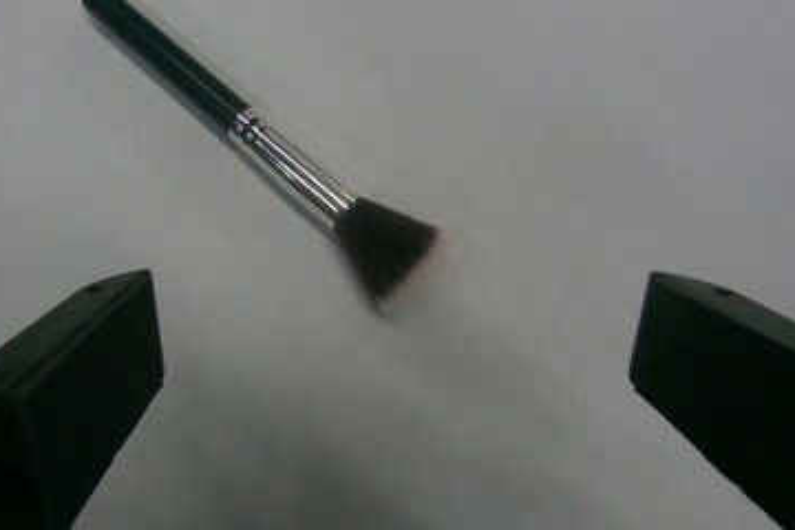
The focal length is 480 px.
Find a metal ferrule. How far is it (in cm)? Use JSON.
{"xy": [294, 171], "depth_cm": 14.9}
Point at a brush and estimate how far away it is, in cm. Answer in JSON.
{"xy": [391, 246], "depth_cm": 13.6}
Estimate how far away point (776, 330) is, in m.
0.068
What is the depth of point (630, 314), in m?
0.148
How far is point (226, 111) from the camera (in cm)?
15.1
